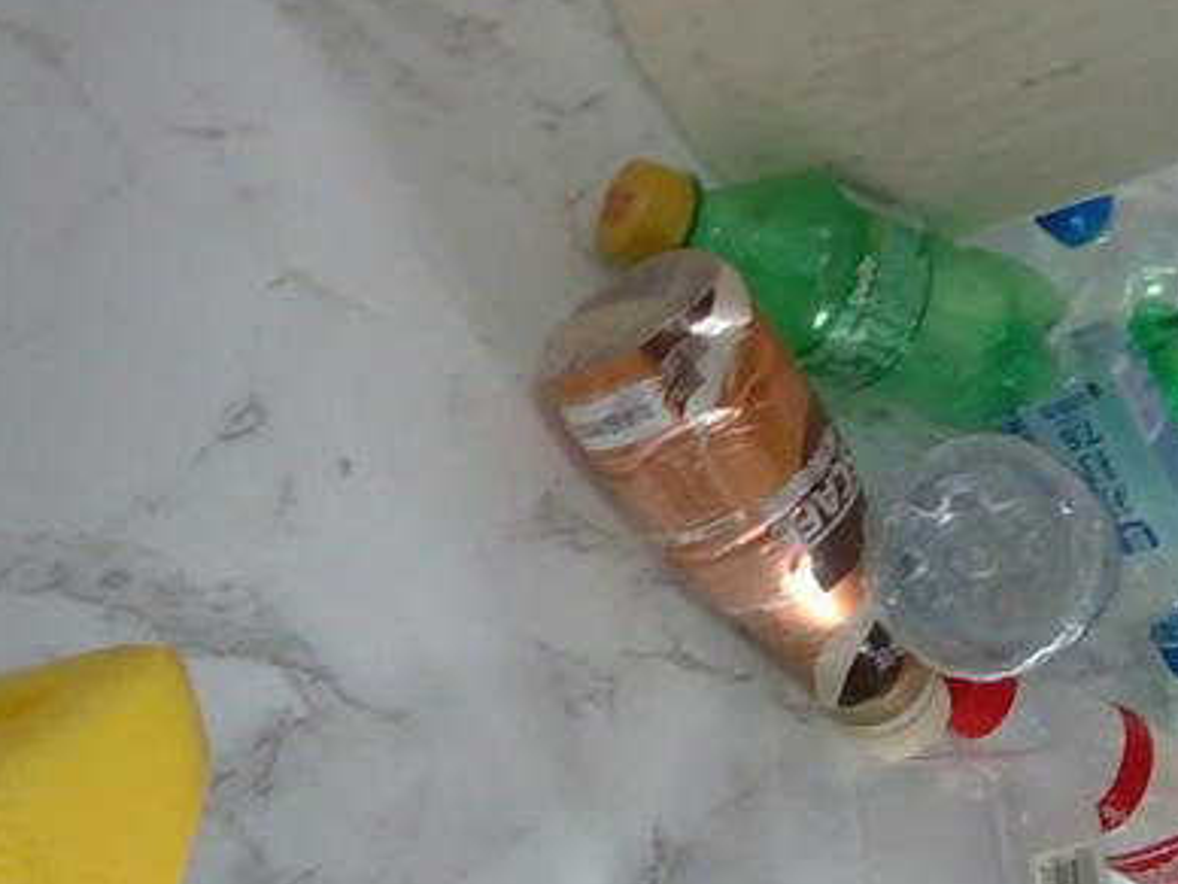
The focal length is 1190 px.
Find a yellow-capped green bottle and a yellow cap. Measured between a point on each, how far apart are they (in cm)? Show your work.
Yellow-capped green bottle: at (909, 317), depth: about 35.8 cm
Yellow cap: at (645, 214), depth: about 33.6 cm
Difference across the image: about 8.3 cm
Depth difference = 35.8 - 33.6 = 2.2 cm
Distance = sqrt(difference across the image^2 + depth difference^2) = sqrt(8.3^2 + 2.2^2) = 8.6 cm
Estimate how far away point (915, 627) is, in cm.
30.7
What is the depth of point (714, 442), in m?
0.291
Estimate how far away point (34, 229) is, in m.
0.253
